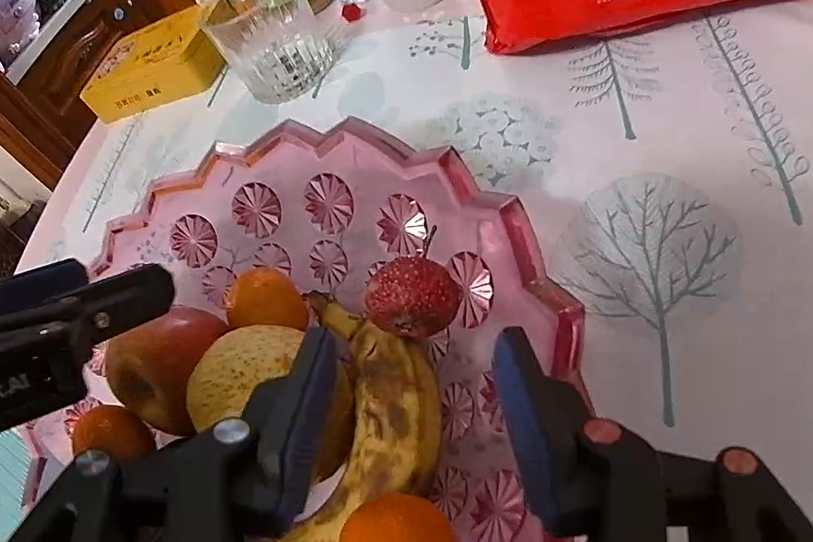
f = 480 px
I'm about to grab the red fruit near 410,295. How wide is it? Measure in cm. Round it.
That'd be about 3 cm.

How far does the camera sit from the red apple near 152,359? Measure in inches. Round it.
About 7 in.

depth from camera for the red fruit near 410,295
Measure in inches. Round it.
Somewhere near 7 in.

